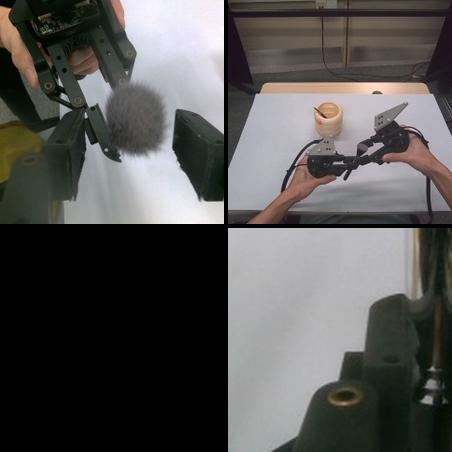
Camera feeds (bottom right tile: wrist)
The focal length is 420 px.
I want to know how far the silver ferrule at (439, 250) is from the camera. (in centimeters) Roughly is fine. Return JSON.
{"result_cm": 8}
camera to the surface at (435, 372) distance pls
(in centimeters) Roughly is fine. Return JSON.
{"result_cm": 9}
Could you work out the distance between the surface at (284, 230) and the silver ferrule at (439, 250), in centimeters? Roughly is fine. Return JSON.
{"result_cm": 29}
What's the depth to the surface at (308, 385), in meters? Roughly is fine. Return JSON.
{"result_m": 0.24}
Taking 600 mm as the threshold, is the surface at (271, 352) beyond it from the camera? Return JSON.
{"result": false}
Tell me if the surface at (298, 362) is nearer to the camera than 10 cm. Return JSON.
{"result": false}
